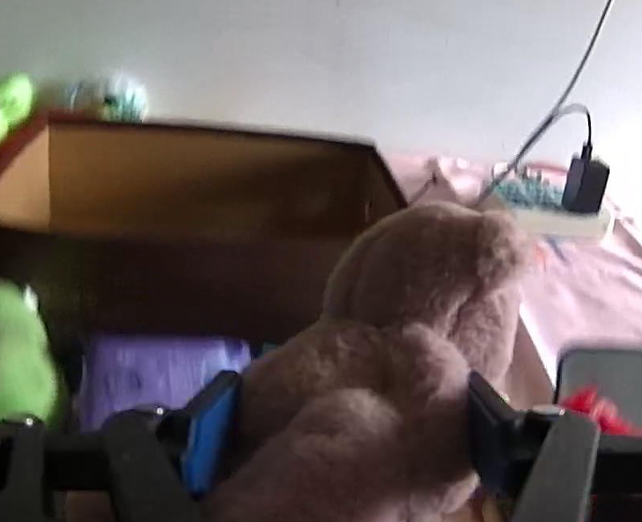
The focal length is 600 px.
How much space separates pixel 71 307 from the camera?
37.2 cm

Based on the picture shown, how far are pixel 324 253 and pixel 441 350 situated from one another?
24.9 centimetres

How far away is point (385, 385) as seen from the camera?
0.124 m

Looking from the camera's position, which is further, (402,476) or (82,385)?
(82,385)

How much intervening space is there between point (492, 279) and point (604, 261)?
591 mm

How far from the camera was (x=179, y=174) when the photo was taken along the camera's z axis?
1.812ft

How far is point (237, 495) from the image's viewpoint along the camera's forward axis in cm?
10.6

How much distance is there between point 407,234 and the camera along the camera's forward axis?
14.1 centimetres

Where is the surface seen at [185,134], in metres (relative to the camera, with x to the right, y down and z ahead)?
(-0.126, -0.116, 0.535)

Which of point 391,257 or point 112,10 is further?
point 112,10

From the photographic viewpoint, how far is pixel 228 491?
10.7cm

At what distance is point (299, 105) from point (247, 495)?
0.748 metres

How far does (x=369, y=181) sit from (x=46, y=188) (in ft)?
1.026

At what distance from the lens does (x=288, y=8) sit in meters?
0.737

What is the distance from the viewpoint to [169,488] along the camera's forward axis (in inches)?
3.03

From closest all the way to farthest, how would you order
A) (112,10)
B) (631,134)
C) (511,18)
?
(112,10), (511,18), (631,134)

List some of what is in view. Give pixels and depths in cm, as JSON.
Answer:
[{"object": "dusty-pink plush toy", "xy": [389, 370], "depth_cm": 12.6}, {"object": "power strip", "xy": [550, 209], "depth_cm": 68.0}, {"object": "green plush frog", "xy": [1, 362], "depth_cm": 28.5}, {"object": "purple pack", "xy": [165, 370], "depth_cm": 32.0}, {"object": "open brown cardboard box", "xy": [181, 217], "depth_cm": 57.4}]

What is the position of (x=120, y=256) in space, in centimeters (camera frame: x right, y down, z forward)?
(-12.3, -0.2, 35.3)
